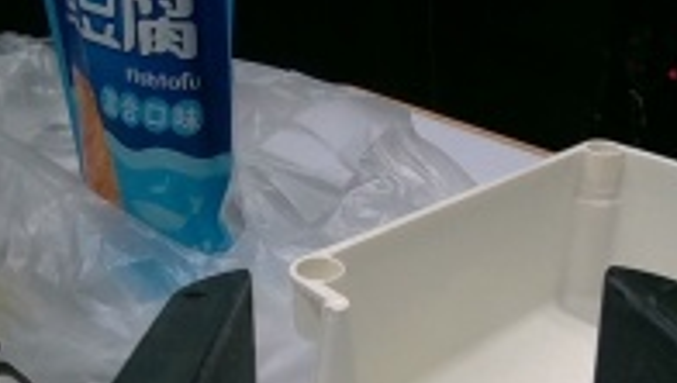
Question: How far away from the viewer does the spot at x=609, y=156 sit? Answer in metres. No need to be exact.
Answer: I'd say 0.35 m.

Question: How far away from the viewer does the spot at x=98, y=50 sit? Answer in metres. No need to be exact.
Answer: I'd say 0.36 m.

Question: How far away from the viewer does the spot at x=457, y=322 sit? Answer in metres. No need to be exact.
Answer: I'd say 0.33 m.

